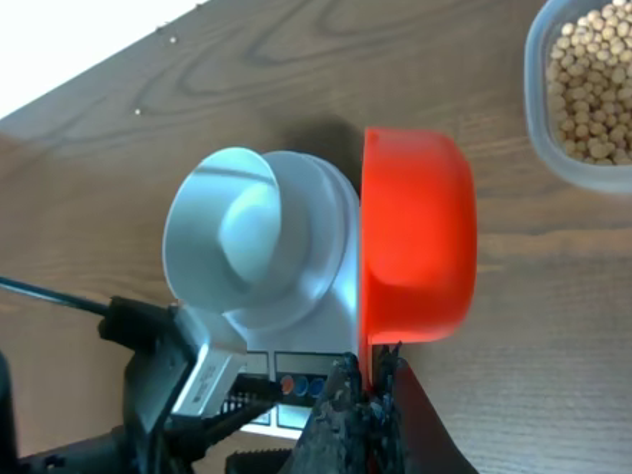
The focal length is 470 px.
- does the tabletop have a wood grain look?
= yes, the tabletop has a brown wood grain pattern.
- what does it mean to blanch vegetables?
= boil briefly, then chill in ice water
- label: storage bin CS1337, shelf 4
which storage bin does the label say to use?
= bin CS1337
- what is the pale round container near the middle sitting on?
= it's sitting on the round platform of a device that looks like a small scale.
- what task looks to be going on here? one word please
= weighing
- How far would I have to move to get from pixel column 615, row 445 to the red scoop @ column 417, row 236 in a straight line in mm? Number only.
= 225
- Of pixel column 279, row 293 and the red scoop @ column 417, row 236, is the latter farther from the camera? True or false?
= false
